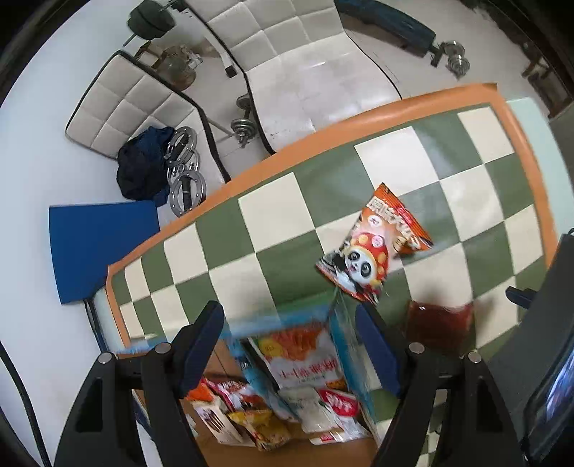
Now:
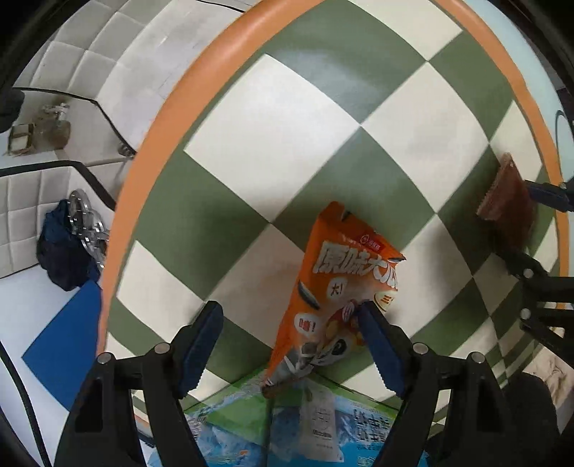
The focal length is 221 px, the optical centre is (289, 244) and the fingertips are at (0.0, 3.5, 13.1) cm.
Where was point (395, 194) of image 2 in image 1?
[441, 220]
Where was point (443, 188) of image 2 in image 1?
[468, 230]
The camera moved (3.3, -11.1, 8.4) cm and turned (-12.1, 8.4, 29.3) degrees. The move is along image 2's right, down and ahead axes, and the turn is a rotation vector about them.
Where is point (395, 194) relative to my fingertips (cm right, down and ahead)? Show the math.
Match in image 1: (441, 220)
Lens distortion: too large to triangulate
Estimated depth ≈ 11.9 cm
Right of the camera ≈ 6.4 cm
Down from the camera ≈ -2.9 cm
From the fingertips = (right, down, depth) − fingertips = (6.4, -2.9, 11.9) − (0.0, 3.5, 13.1) = (6.4, -6.4, -1.2) cm
Between the fingers? no
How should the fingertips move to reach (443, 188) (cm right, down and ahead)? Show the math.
Match in image 1: (468, 230)
Lens distortion: too large to triangulate
Estimated depth ≈ 11.5 cm
Right of the camera ≈ 10.1 cm
Down from the camera ≈ -3.6 cm
From the fingertips = (right, down, depth) − fingertips = (10.1, -3.6, 11.5) − (0.0, 3.5, 13.1) = (10.1, -7.1, -1.6) cm
Between the fingers? no
